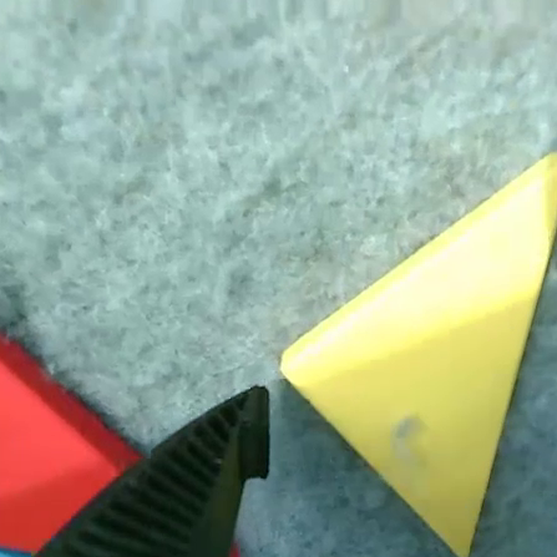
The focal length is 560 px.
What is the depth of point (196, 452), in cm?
10.1
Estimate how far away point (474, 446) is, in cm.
12.3
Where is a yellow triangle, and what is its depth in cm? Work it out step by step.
Pixel: (410, 368)
Opposite edges: (342, 308), (521, 357)
Apparent size = √((521 - 342)² + (357 - 308)²) = 186 px
Physical size ≈ 3.8 cm
Distance = focal length · physical size / apparent size = 560 · 3.8 / 186 = 11.4 cm
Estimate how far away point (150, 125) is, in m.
0.108
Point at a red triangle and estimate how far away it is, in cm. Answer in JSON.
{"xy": [34, 455], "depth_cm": 12.8}
